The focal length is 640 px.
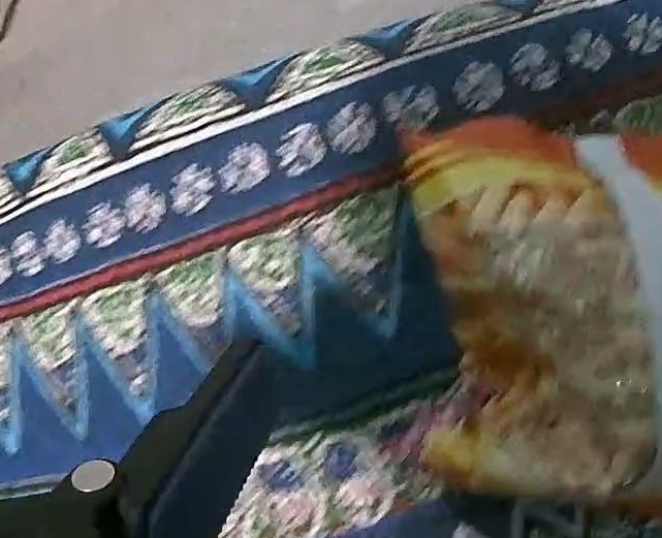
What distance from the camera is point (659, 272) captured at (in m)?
0.099

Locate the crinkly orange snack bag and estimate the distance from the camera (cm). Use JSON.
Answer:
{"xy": [580, 321], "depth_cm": 10.1}

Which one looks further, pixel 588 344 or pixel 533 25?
pixel 533 25

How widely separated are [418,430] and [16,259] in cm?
11.9

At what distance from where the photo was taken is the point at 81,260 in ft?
0.530

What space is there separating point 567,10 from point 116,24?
2.069 ft

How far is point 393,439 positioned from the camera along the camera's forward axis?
0.153 m

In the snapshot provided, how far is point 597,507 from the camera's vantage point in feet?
0.471

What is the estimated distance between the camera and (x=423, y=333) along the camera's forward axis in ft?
0.497

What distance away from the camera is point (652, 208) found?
0.105 meters

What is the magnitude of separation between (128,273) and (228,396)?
7.2 centimetres

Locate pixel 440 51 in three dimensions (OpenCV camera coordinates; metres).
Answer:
(0.025, -0.051, 0.142)

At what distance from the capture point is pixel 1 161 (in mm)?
672

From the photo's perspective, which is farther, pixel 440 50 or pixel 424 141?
pixel 440 50

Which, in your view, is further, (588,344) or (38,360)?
(38,360)

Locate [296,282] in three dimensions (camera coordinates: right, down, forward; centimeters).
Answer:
(-0.8, 0.3, 15.4)

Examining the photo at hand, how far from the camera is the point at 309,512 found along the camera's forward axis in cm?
15.4

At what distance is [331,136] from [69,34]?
64.8 cm
